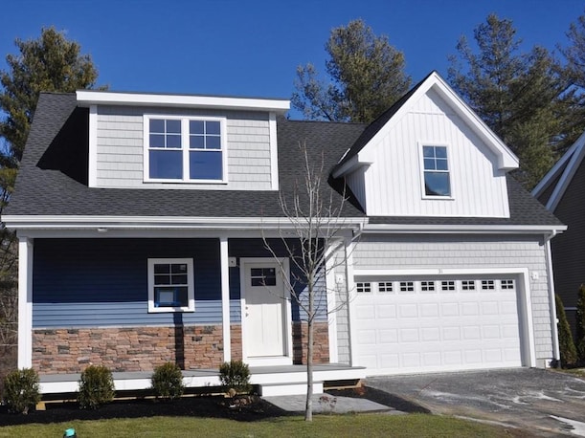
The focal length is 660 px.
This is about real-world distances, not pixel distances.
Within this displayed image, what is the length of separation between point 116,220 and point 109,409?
11.5ft

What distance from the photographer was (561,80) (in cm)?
3151

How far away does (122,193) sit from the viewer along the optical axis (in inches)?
527

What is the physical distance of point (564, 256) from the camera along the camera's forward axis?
20174 mm

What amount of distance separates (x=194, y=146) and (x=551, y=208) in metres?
12.2

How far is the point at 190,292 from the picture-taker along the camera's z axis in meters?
13.6

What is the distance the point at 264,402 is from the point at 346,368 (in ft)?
6.79

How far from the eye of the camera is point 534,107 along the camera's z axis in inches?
1247

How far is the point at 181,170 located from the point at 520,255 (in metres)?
8.16

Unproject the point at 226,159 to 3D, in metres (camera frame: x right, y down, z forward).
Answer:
(-1.42, -1.29, 14.31)

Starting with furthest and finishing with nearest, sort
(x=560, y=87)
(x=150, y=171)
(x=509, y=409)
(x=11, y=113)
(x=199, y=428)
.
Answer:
(x=560, y=87), (x=11, y=113), (x=150, y=171), (x=509, y=409), (x=199, y=428)

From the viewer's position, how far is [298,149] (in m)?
16.6

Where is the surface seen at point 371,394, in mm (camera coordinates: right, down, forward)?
(1432, 3205, 12128)

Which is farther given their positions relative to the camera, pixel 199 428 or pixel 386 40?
pixel 386 40

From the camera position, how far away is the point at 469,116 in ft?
51.5

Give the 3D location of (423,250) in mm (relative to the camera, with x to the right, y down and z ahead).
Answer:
(2971, 705, 15061)

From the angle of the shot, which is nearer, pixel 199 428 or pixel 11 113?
pixel 199 428

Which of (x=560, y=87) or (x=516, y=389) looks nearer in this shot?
(x=516, y=389)

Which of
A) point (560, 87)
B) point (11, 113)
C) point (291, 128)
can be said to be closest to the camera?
point (291, 128)

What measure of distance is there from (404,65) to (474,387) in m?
21.3

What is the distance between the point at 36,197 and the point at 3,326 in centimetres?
1480

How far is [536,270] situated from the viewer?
1580 centimetres

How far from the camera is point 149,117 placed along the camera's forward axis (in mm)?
14017
